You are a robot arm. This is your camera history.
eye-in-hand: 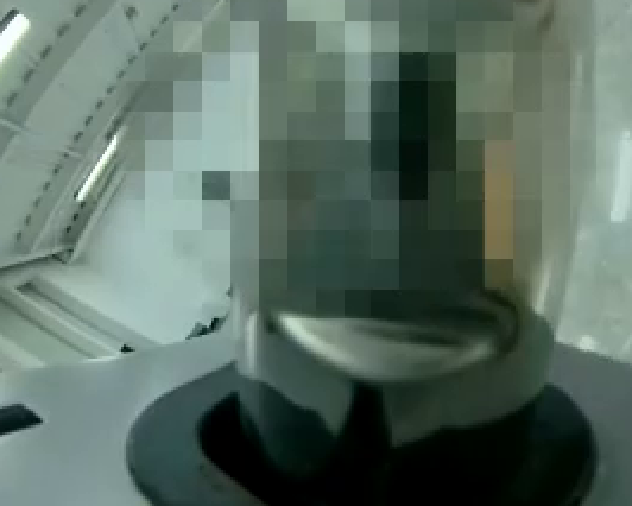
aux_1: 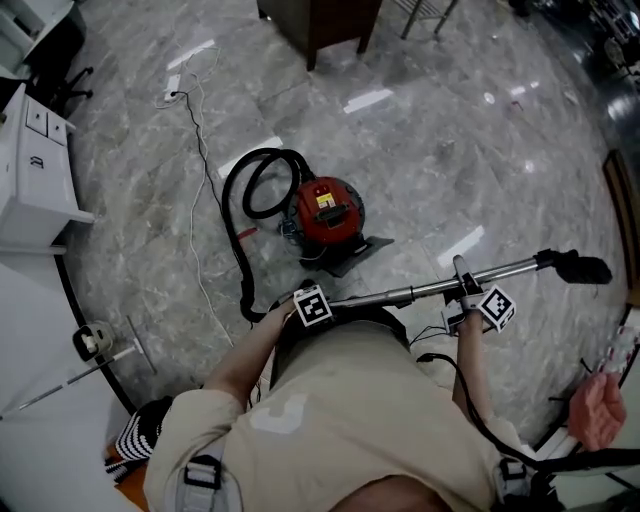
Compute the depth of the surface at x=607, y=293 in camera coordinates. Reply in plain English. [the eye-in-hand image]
The camera sees the surface at x=607, y=293 at a depth of 2.7 feet.
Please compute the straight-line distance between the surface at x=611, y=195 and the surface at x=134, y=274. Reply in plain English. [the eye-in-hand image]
The straight-line distance between the surface at x=611, y=195 and the surface at x=134, y=274 is 19.9 feet.
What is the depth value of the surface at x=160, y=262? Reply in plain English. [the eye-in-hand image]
The distance from the camera to the surface at x=160, y=262 is 18.8 feet.
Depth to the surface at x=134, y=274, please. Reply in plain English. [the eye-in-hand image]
The distance between the lens and the surface at x=134, y=274 is 18.5 feet.
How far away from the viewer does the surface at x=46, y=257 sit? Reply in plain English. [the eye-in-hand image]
The surface at x=46, y=257 has a depth from the camera of 16.0 feet.
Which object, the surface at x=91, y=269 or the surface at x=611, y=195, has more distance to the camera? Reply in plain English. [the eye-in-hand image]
Comparing the surface at x=611, y=195 and the surface at x=91, y=269, the more distant object is the surface at x=91, y=269.
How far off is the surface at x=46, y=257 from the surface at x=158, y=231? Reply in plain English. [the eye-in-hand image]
The Euclidean distance from the surface at x=158, y=231 to the surface at x=46, y=257 measures 5.6 feet.
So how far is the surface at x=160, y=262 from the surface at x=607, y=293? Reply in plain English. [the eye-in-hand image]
distance from the surface at x=160, y=262 to the surface at x=607, y=293 is roughly 19.2 feet
